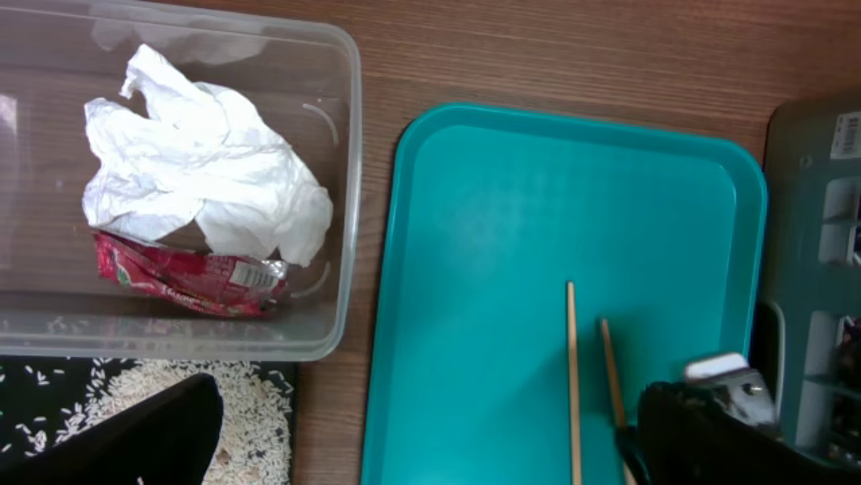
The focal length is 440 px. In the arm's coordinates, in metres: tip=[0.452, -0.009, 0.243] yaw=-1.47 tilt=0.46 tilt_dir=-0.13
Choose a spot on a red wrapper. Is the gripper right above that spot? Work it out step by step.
Red wrapper: at (219, 284)
Spot straight below the gripper: (394, 285)
Gap right in the picture ≈ -0.122 m
Gap up in the picture ≈ 0.001 m
Picture right, in the arm's axes = (cos(yaw), sin(yaw)) = (cos(-1.47), sin(-1.47)) = (0.101, -0.995)
Picture up, in the arm's axes = (-sin(yaw), cos(yaw)) = (0.995, 0.101)
Move = gap right × picture right + gap up × picture up = -0.122 × (0.101, -0.995) + 0.001 × (0.995, 0.101) = (-0.011, 0.121) m
Target = tip + move = (0.452, -0.009) + (-0.011, 0.121) = (0.441, 0.112) m
Length of the move = √((-0.011)² + 0.121²) = 0.121 m
Lined up (within 0.02 m)? 0.121 ≥ 0.02, so no
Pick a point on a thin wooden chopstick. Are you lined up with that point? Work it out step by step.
Thin wooden chopstick: at (572, 309)
Spot straight below the gripper: (394, 285)
Gap right in the picture ≈ 0.144 m
Gap up in the picture ≈ -0.020 m
Picture right, in the arm's axes = (cos(yaw), sin(yaw)) = (cos(-1.47), sin(-1.47)) = (0.101, -0.995)
Picture up, in the arm's axes = (-sin(yaw), cos(yaw)) = (0.995, 0.101)
Move = gap right × picture right + gap up × picture up = 0.144 × (0.101, -0.995) + (-0.020) × (0.995, 0.101) = (-0.005, -0.145) m
Target = tip + move = (0.452, -0.009) + (-0.005, -0.145) = (0.447, -0.154) m
Length of the move = √((-0.005)² + (-0.145)²) = 0.145 m
Lined up (within 0.02 m)? 0.145 ≥ 0.02, so no
